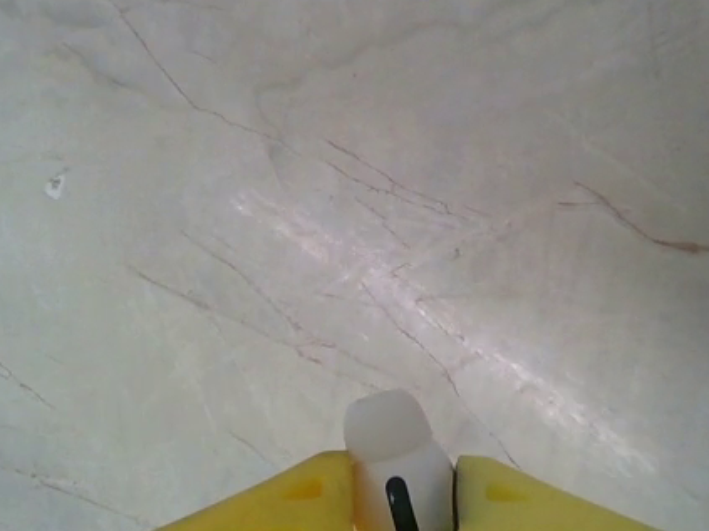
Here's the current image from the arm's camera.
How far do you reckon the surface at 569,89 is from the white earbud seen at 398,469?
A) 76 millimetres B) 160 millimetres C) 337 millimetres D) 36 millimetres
A)

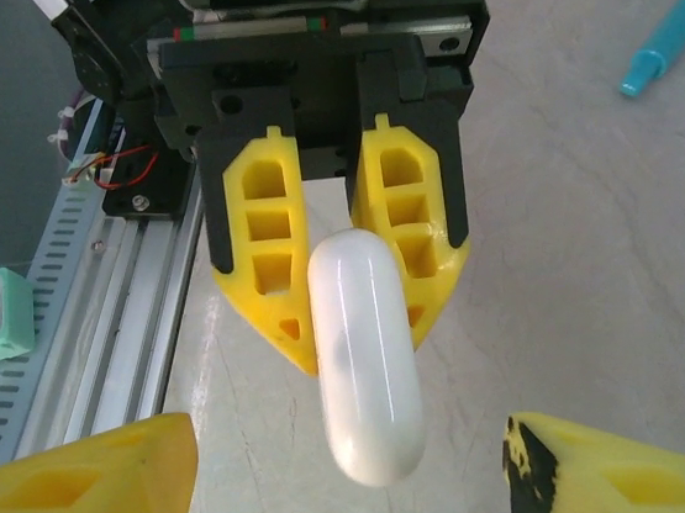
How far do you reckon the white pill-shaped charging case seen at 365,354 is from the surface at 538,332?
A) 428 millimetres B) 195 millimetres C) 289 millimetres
C)

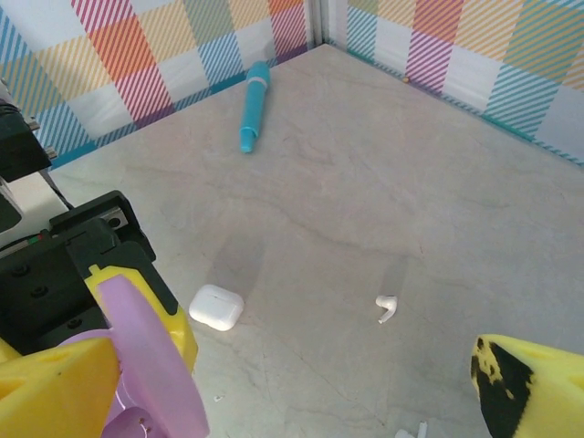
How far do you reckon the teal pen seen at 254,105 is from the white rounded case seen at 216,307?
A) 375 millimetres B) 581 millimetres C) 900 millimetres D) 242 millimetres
A)

